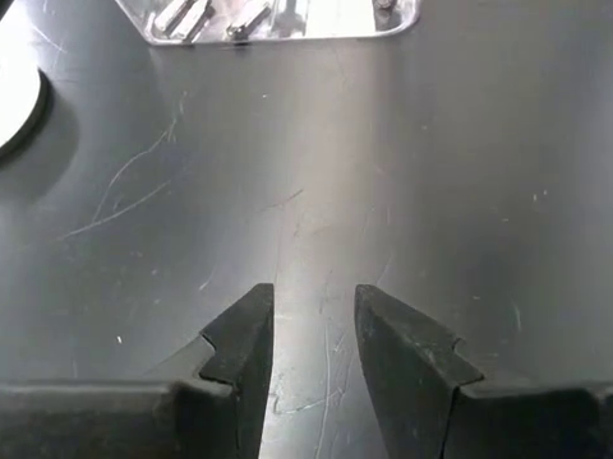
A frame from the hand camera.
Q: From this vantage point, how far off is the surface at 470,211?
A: 25.6 centimeters.
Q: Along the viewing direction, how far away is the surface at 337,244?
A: The camera is 25.7 centimeters from the surface at 337,244.
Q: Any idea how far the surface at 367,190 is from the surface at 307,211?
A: approx 4.1 centimeters
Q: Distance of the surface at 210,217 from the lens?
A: Approximately 27.7 centimeters.
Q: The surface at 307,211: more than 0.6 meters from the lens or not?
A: No
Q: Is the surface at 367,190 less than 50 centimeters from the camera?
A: Yes
